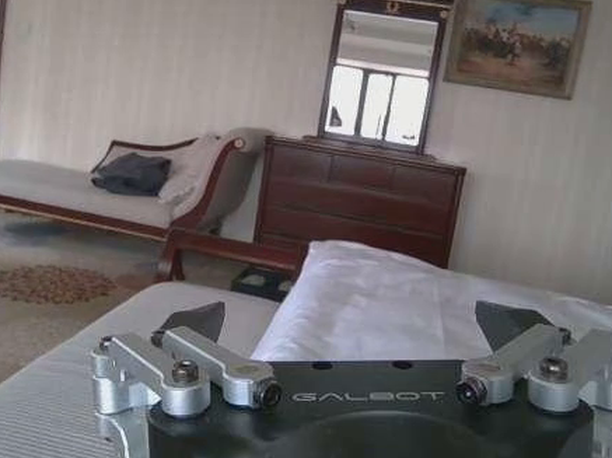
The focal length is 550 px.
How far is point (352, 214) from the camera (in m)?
3.211
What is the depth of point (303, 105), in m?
3.646
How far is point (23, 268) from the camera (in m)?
2.831
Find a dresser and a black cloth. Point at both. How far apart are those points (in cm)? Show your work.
Dresser: pixel (327, 189), depth ≈ 321.2 cm
Black cloth: pixel (130, 175), depth ≈ 322.9 cm
Offset in the image plane ≈ 114.9 cm
Depth offset = 322.9 - 321.2 = 1.7 cm
Straight-line distance = √(offset in the image plane² + depth offset²) = √(114.9² + 1.7²) = 114.9 cm
